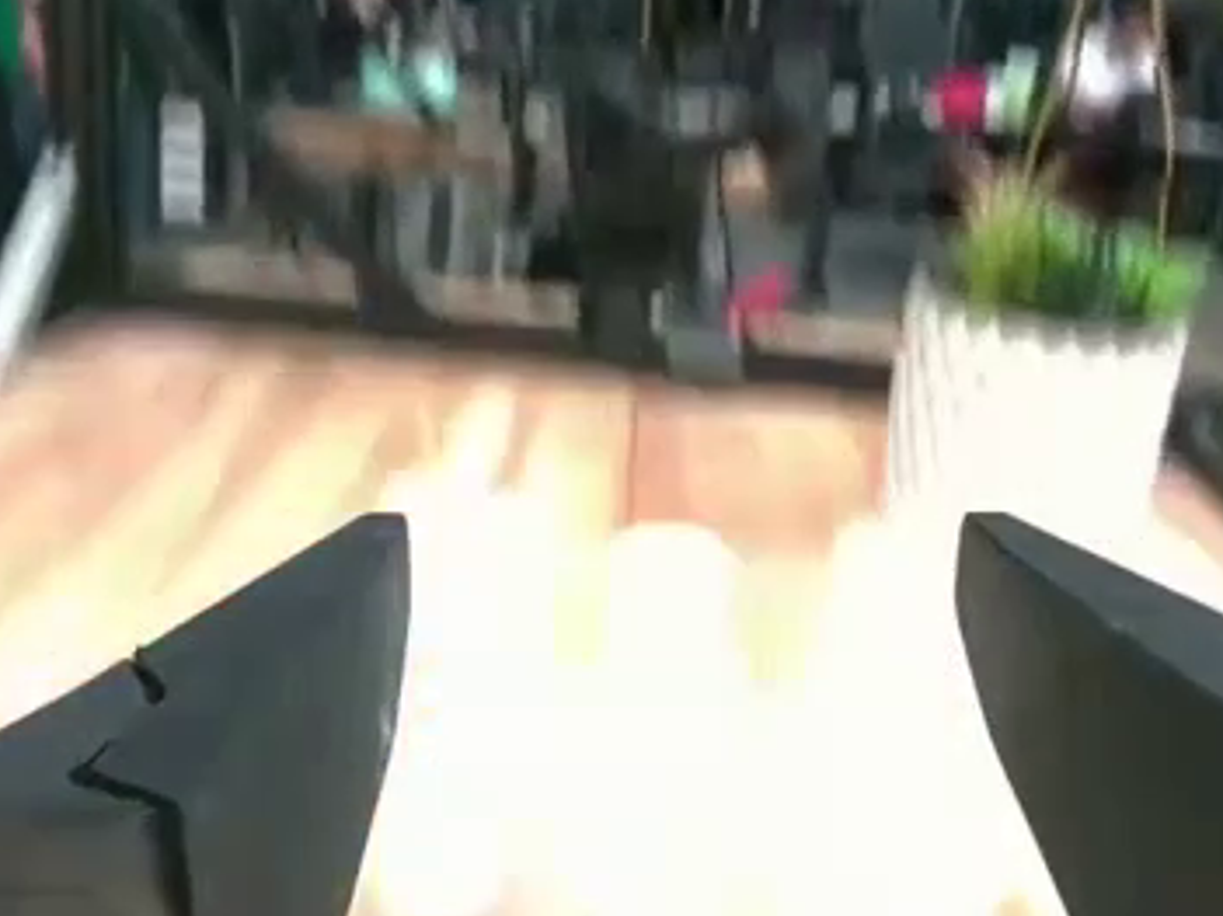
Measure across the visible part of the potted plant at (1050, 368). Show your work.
Physical size ~ 12.4 cm
Endpoints: (902, 333), (1173, 398)
Apparent size = sqrt((1173 - 902)**2 + (398 - 333)**2) = 279 px
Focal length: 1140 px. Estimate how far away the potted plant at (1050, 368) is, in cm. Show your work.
Distance from the camera = focal length * physical size / apparent size = 1140 * 12.4 / 279 = 50.7 cm
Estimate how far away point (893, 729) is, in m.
0.42
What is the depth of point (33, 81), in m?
0.76
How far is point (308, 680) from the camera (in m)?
0.07
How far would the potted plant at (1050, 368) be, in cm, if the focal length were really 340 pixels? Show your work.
Distance from the camera = focal length * physical size / apparent size = 340 * 12.4 / 279 = 15.1 cm
